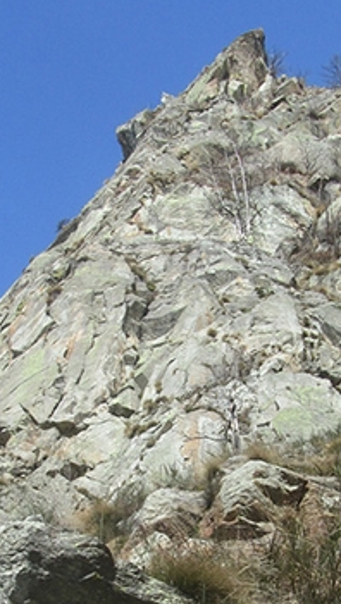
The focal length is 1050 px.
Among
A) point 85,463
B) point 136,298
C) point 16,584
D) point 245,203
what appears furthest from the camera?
point 245,203

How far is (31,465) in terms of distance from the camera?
58.0 ft

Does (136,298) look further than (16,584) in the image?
Yes

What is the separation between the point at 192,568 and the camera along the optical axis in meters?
6.53

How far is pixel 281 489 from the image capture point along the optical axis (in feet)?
32.2

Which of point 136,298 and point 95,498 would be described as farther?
point 136,298

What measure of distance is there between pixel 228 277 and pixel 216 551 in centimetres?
1494

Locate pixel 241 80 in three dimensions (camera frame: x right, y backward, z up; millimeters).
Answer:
(2637, -39576, 8080)

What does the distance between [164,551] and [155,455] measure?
7490 mm

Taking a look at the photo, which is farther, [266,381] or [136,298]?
[136,298]

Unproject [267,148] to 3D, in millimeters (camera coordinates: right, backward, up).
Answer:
(2973, -32585, 4625)

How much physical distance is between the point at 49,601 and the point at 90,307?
16.4 m

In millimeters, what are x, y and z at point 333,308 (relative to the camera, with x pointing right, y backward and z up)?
(3167, -20403, -139)

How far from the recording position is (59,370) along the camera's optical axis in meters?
20.3

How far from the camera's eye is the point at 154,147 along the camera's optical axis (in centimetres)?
3378

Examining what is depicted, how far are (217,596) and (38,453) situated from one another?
1193 centimetres

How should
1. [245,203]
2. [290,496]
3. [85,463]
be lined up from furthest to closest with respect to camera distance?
[245,203]
[85,463]
[290,496]

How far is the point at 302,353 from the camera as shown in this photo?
18.2 meters

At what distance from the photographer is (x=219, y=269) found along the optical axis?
74.2 feet

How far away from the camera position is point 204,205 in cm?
2816

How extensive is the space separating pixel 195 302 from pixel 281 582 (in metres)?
14.6

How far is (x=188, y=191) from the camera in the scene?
28982 mm

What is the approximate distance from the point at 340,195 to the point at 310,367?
11.5m
